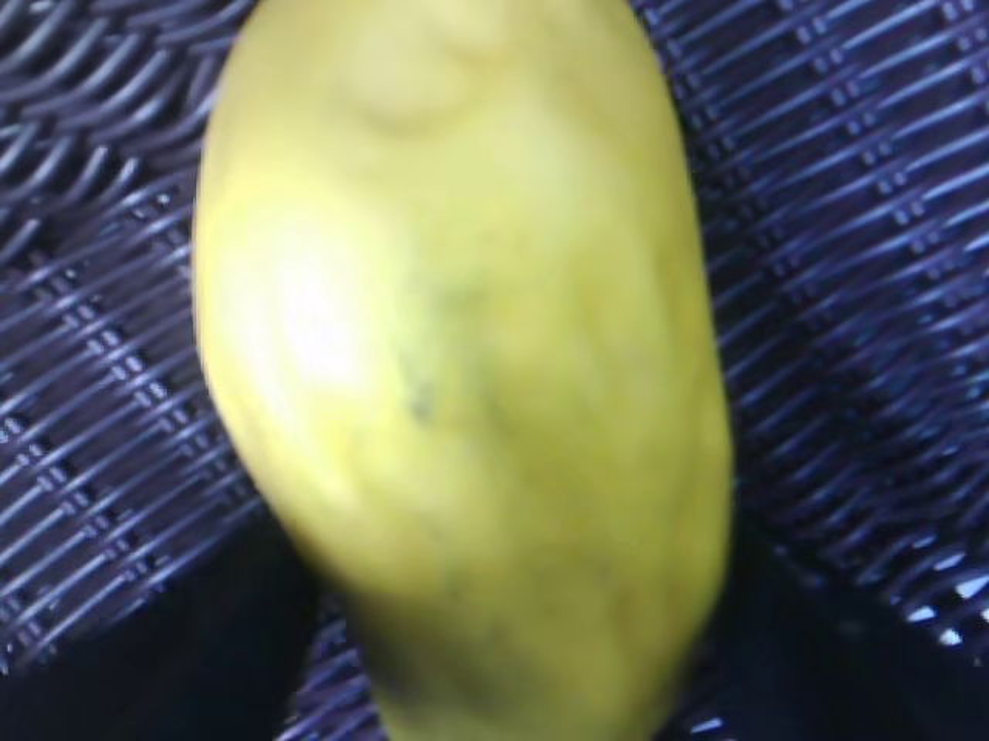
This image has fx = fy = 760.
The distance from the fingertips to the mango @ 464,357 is 5.0 centimetres.
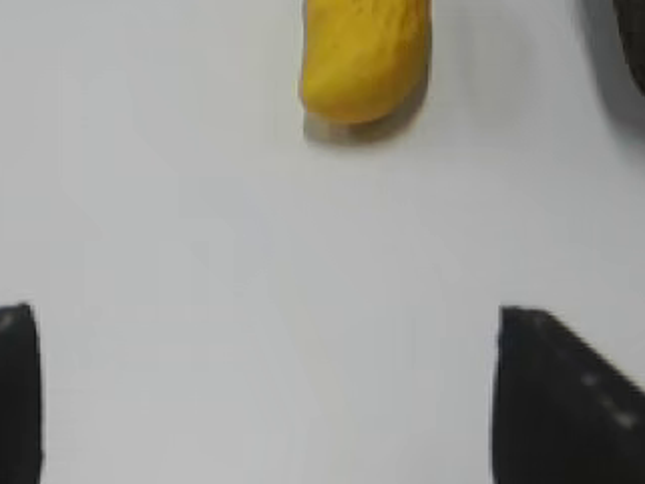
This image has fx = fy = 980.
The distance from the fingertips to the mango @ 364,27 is 33.3 centimetres.
